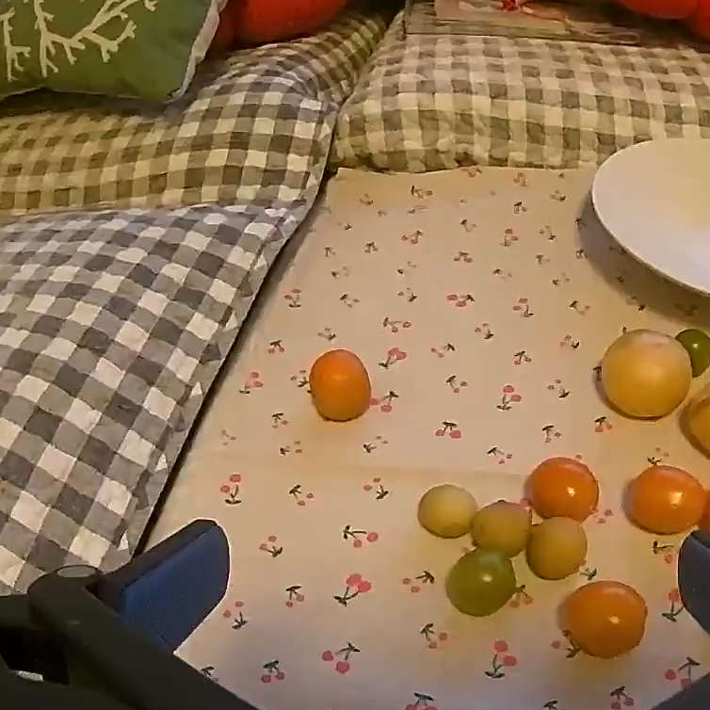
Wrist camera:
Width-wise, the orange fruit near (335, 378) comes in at 0.034 m.
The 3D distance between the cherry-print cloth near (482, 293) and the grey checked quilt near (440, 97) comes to 0.199 m.
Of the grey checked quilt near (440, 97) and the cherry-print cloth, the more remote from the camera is the grey checked quilt.
